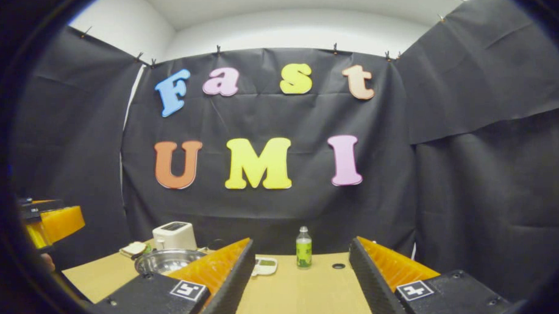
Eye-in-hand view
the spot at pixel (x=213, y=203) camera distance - 40.0 in
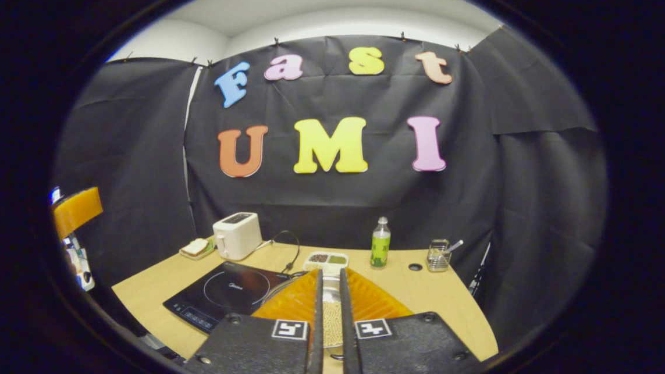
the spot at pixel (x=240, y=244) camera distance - 25.4 in
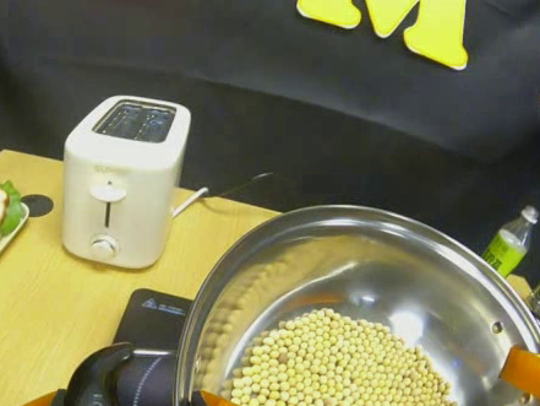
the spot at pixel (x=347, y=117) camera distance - 26.8 in
